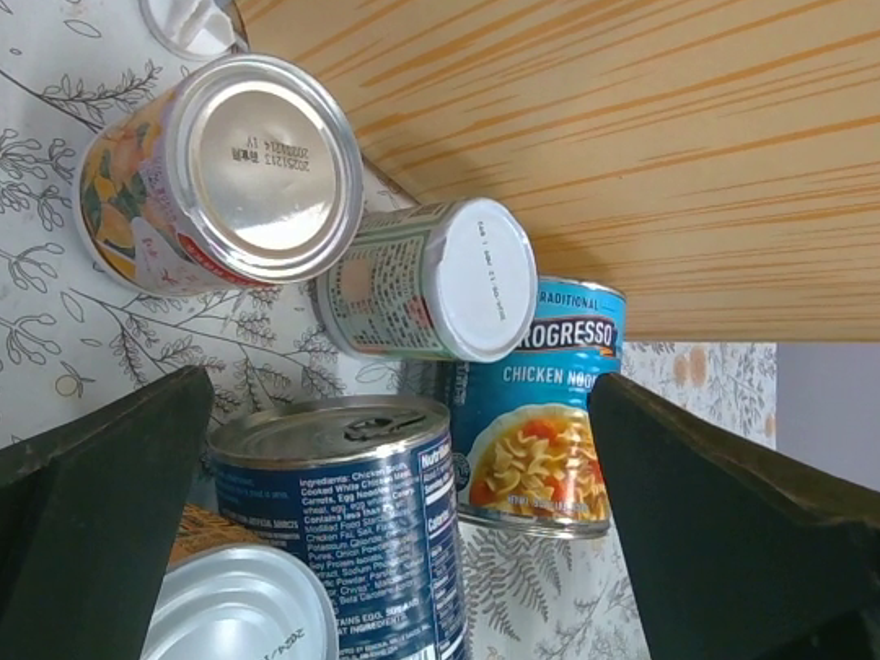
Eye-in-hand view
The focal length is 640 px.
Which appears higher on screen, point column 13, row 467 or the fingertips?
The fingertips.

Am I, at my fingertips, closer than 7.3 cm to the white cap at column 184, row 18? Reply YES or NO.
NO

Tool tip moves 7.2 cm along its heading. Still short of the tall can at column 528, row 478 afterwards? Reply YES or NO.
NO

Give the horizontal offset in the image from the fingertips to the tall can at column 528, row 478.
2.2 in to the right.

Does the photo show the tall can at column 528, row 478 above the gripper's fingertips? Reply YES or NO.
NO.

